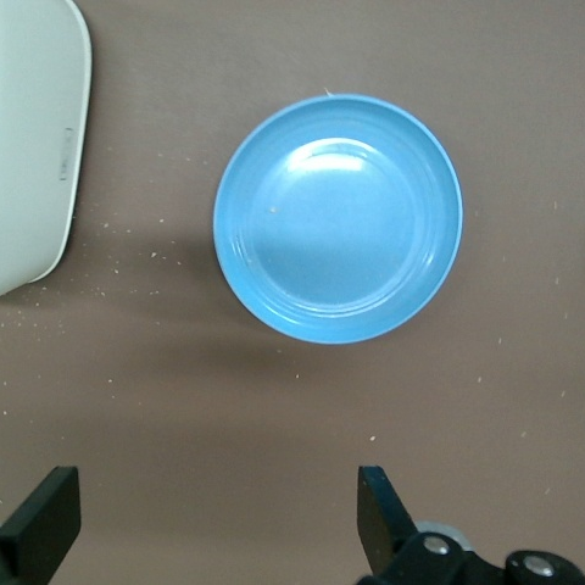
> How do I reposition the tool tip sideways and up or down so it's aimed at the blue plate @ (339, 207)? Reply in plain English.
Slide 3.3 inches to the right and 4.6 inches up.
> Estimate how much forward motion is left before the fingertips draw even with the blue plate. Reply in plain English.
About 9.4 inches along the axis.
